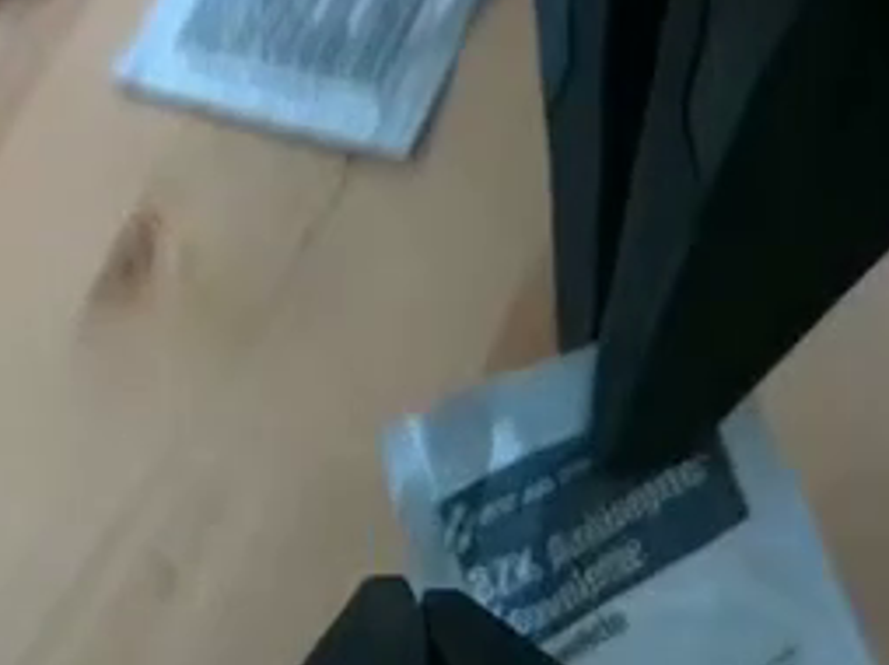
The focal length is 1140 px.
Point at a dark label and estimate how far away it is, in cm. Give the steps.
Location: (565, 530)
Endpoints: (557, 446), (631, 585)
Size in the image = sqrt((631 - 557)^2 + (585 - 446)^2) = 157 px
True size ≈ 1.8 cm
Distance from the camera = focal length * true size / size in the image = 1140 * 1.8 / 157 = 13.1 cm
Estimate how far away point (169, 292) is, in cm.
17.8
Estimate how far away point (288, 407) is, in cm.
16.6
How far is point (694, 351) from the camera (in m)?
0.114
